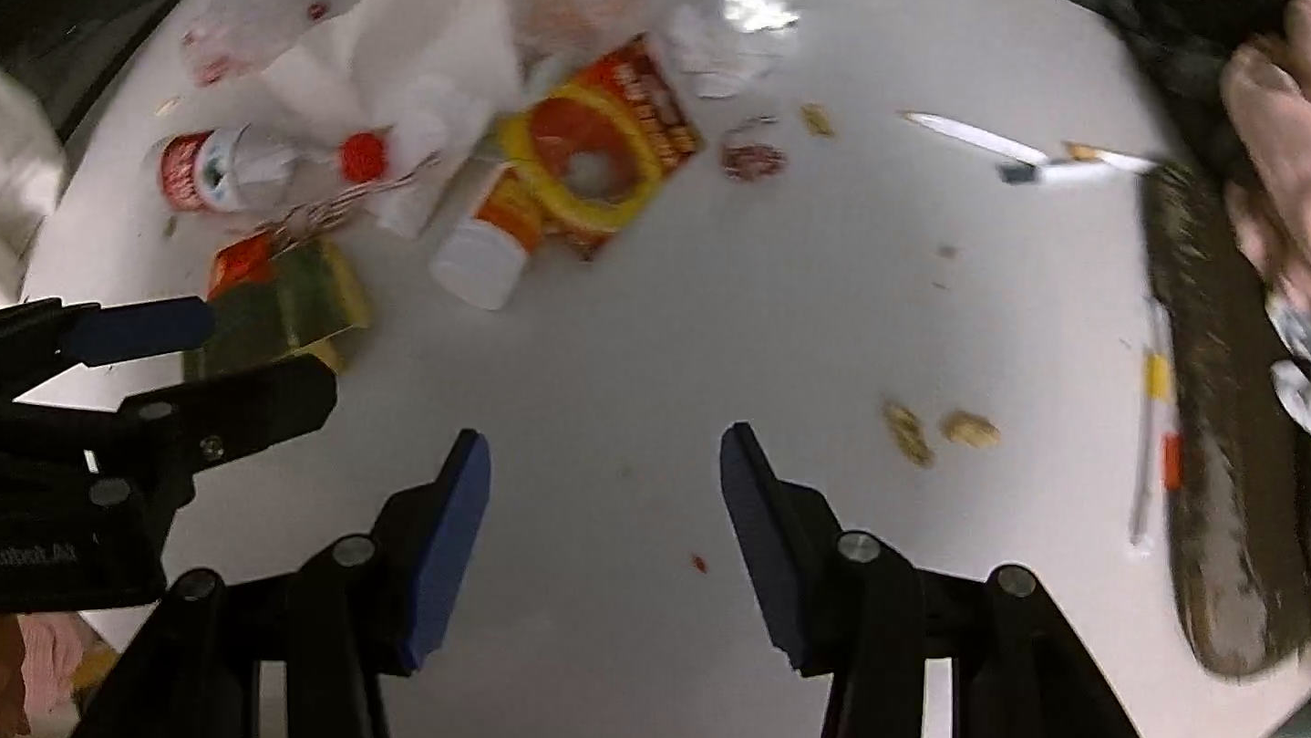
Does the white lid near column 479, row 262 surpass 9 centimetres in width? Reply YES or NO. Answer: NO
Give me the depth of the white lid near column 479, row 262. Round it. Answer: Approx. 26 centimetres
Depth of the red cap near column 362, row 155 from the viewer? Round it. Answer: Approx. 30 centimetres
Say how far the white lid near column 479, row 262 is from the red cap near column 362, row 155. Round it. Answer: Approx. 12 centimetres
